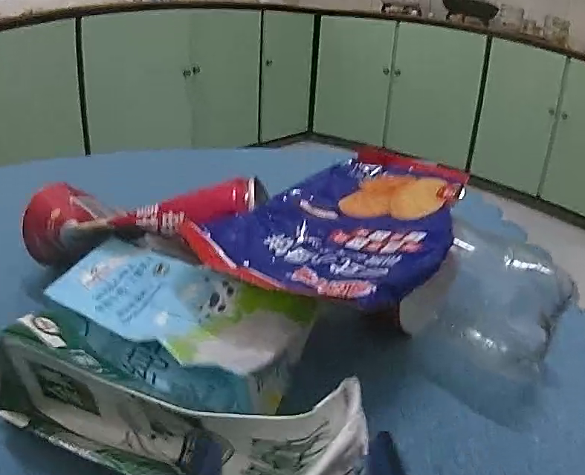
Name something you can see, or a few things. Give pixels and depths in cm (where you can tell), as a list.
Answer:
- red can [113, 215]
- blue chip bag [337, 242]: 17.7 cm
- light blue carton [173, 317]: 17.6 cm
- flattened green-and-white milk carton [173, 420]: 12.1 cm

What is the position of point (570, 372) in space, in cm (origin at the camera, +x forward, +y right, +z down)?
(18.6, 13.6, 5.9)

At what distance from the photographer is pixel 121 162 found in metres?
0.44

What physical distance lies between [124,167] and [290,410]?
0.33m

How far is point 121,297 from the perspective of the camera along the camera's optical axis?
0.18 metres

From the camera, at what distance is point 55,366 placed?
0.13 meters

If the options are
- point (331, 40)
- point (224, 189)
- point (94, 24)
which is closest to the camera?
point (224, 189)

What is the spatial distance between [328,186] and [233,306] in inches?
3.19

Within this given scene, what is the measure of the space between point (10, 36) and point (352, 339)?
1.50 m

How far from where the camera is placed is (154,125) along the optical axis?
1729 millimetres

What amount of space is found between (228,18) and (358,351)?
6.435 ft

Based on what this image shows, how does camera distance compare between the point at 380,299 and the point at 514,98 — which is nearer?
the point at 380,299

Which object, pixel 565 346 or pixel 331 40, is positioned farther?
pixel 331 40

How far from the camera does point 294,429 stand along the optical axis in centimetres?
11.2

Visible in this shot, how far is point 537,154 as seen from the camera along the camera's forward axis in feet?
5.98

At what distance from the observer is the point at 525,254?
17.5 centimetres

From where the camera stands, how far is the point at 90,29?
4.522ft

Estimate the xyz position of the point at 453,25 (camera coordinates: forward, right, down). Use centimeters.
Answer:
(187.8, 72.3, -102.0)
